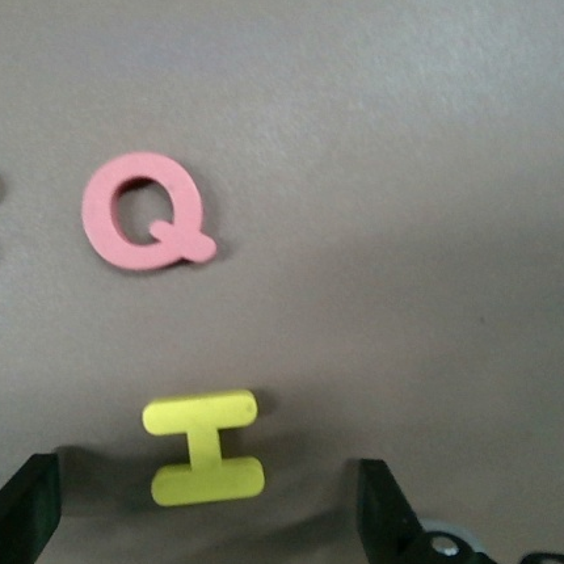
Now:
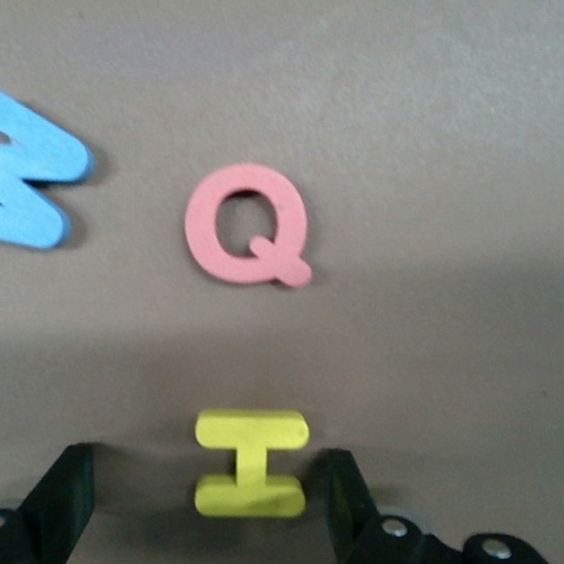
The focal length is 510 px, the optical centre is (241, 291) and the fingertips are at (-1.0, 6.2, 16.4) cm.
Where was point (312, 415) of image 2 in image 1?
[258, 390]
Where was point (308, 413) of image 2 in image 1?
[254, 389]
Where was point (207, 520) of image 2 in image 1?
[170, 509]
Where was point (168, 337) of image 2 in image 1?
[94, 338]
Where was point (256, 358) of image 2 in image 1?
[185, 342]
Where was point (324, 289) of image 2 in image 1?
[235, 261]
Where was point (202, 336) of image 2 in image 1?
[127, 330]
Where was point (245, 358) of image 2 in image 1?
[175, 344]
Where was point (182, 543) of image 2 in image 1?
[159, 537]
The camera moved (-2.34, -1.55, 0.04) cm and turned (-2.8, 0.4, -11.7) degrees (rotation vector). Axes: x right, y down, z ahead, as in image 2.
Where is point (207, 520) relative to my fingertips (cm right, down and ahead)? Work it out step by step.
Match in image 1: (170, 509)
Lens distortion: small
Without the rotation = (170, 509) rotated by (2.8, -0.4, 11.7) degrees = (128, 462)
Shift in x = 128 - 207 = -79 px
Pixels from centre = 128 - 241 = -113 px
Depth = (focal length * move right - pixels from centre * move ahead) / shift = (510 * (-2.34) - (-113) * 0.04) / (-79) = (-1193.4 - (-4.52)) / (-79) = -1188.88 / (-79) = 15.0 cm
Right of the camera = (x - centre x) * depth / focal length = (207 - 241) * 15.0 / 510 = -1.0 cm
Down from the camera = (y - centre y) * depth / focal length = (520 - 291) * 15.0 / 510 = 6.7 cm
Offset = (right, down, depth) - fingertips = (-1.0, 6.7, 15.0) - (-1.0, 6.2, 16.4) = (0.0, 0.5, -1.4) cm
Is that point where the fingertips would close? yes
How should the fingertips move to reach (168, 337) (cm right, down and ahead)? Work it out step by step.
Match in image 1: (94, 338)
Lens distortion: small
Without the rotation = (94, 338) rotated by (2.8, -0.4, 11.7) degrees = (86, 282)
Shift in x = 86 - 168 = -82 px
Pixels from centre = 86 - 241 = -155 px
Depth = (focal length * move right - pixels from centre * move ahead) / shift = (510 * (-2.34) - (-155) * 0.04) / (-82) = (-1193.4 - (-6.2)) / (-82) = -1187.2 / (-82) = 14.5 cm
Right of the camera = (x - centre x) * depth / focal length = (168 - 241) * 14.5 / 510 = -2.1 cm
Down from the camera = (y - centre y) * depth / focal length = (337 - 291) * 14.5 / 510 = 1.3 cm
Offset = (right, down, depth) - fingertips = (-2.1, 1.3, 14.5) - (-1.0, 6.2, 16.4) = (-1.1, -4.9, -1.9) cm
Is that point where the fingertips would close? no
